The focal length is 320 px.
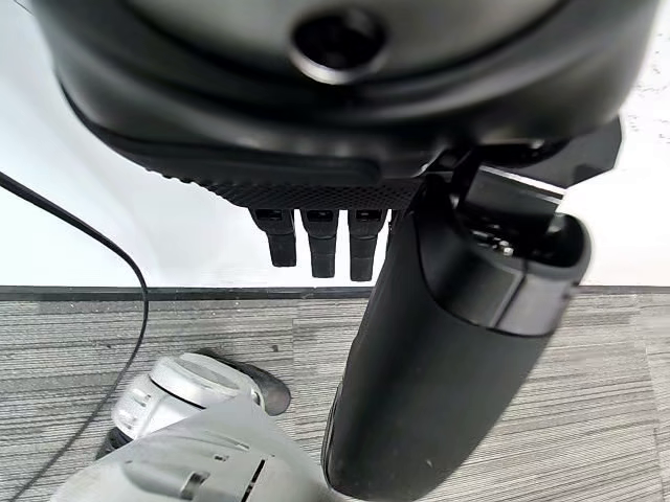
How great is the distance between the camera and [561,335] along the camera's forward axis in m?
0.69

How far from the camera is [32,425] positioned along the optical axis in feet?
1.62

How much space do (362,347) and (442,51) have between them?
61 mm

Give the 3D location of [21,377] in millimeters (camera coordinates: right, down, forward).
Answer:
(-532, 186, 504)

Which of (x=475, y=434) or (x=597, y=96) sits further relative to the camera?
(x=475, y=434)

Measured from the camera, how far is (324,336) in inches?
22.56

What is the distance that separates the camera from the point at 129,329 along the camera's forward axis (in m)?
0.53

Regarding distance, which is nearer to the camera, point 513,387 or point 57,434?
point 513,387

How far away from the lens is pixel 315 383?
0.56m

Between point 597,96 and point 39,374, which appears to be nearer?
point 597,96

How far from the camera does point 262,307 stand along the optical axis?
570 mm

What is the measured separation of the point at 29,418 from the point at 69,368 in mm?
97

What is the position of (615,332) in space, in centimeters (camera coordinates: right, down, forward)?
(58.9, 15.6, 70.5)

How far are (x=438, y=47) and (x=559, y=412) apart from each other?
0.83 meters

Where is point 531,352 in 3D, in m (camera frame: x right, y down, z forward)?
(0.034, 0.017, 0.060)

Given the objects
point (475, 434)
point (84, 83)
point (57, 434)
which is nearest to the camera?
point (84, 83)

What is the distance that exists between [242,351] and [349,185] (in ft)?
1.83

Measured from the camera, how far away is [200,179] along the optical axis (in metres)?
0.07

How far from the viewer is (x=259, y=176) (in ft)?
0.21

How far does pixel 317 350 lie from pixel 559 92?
561 mm

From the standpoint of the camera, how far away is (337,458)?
0.320ft

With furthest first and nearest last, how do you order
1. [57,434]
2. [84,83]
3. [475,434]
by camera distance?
[57,434] > [475,434] > [84,83]

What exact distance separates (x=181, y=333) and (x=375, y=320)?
0.56m
